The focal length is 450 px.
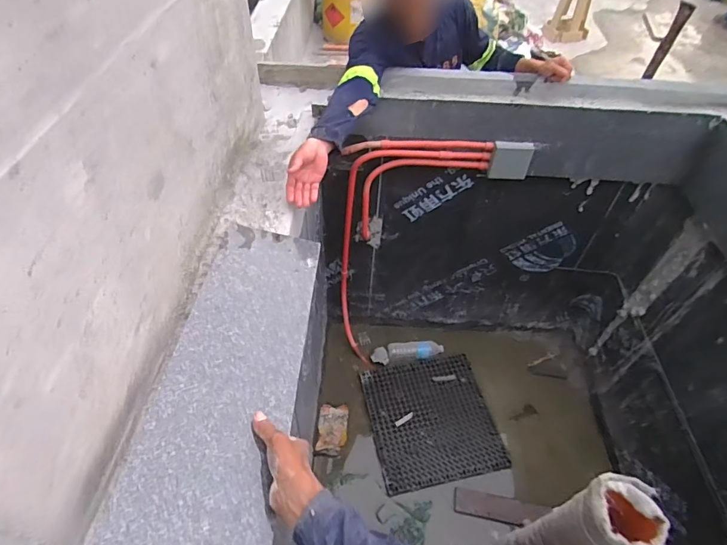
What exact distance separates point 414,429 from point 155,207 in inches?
57.45

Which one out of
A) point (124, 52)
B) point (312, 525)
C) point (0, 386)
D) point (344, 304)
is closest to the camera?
point (0, 386)

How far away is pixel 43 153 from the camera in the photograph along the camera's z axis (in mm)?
472

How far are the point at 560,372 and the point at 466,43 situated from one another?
1401 mm

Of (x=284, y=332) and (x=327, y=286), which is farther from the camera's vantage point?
(x=327, y=286)

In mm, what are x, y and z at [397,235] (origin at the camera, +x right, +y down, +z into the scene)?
(131, -146, 1720)

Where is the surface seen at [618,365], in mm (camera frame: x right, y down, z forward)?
(982, 353, 1755)

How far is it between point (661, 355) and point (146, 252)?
1646 mm

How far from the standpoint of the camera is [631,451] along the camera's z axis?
1.622m

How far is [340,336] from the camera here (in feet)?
6.625

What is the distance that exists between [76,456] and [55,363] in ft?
0.475

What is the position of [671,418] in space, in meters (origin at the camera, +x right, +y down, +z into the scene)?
(0.985, 0.463, 1.464)

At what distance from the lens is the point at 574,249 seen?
5.684 ft

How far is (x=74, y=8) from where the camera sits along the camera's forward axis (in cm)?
49.1

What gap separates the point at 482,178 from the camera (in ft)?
4.808

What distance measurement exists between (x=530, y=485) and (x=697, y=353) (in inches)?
36.89

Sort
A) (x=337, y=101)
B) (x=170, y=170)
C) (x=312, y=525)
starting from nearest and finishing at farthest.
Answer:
(x=312, y=525)
(x=170, y=170)
(x=337, y=101)

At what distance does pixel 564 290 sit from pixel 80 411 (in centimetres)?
181.4

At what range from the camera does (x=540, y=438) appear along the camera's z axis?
1827 mm

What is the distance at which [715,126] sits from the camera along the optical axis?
4.023ft

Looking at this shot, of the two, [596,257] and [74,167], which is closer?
[74,167]

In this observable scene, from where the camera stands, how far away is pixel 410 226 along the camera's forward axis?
5.550 ft

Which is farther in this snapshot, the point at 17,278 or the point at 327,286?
the point at 327,286
